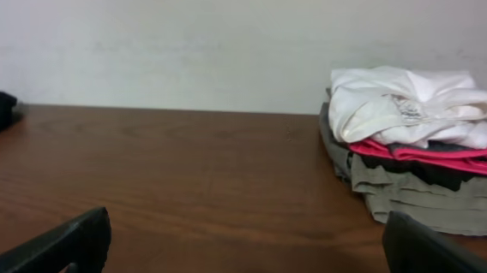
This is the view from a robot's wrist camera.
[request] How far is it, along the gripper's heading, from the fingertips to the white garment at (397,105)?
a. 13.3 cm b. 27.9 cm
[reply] b
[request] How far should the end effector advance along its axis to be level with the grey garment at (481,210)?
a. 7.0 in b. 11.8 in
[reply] a
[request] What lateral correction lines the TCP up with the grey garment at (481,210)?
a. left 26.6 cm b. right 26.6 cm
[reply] b
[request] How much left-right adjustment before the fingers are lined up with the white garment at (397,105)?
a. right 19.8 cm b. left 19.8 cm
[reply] a
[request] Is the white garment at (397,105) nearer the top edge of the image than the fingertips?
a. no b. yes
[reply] b
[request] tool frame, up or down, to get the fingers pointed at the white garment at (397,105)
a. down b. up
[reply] a
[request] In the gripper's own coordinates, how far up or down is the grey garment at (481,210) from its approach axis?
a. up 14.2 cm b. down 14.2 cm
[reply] b
